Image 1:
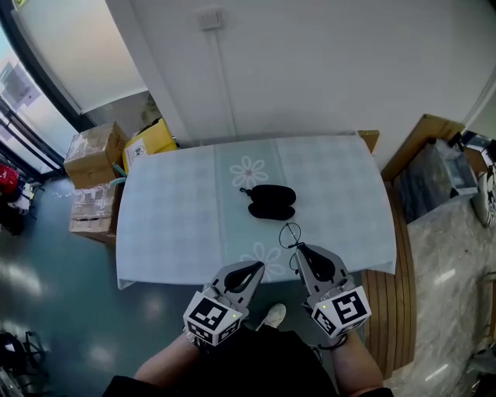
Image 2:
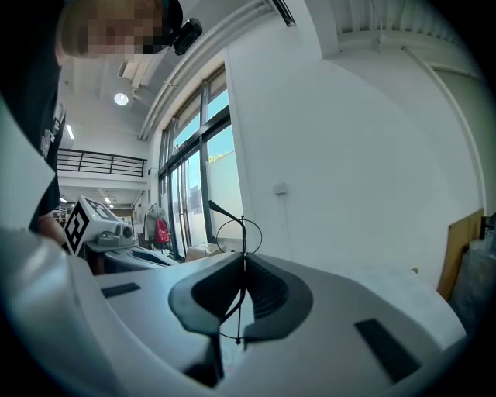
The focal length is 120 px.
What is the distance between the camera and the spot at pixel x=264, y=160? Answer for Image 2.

around 92.2 cm

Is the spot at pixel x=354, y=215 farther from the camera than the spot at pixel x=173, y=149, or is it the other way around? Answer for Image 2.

the spot at pixel x=173, y=149

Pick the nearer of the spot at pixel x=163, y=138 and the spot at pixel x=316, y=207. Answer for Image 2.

the spot at pixel x=316, y=207

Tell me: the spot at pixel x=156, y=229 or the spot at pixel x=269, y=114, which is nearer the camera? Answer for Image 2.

the spot at pixel x=269, y=114

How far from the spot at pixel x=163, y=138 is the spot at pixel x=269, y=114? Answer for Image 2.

around 404.5 cm

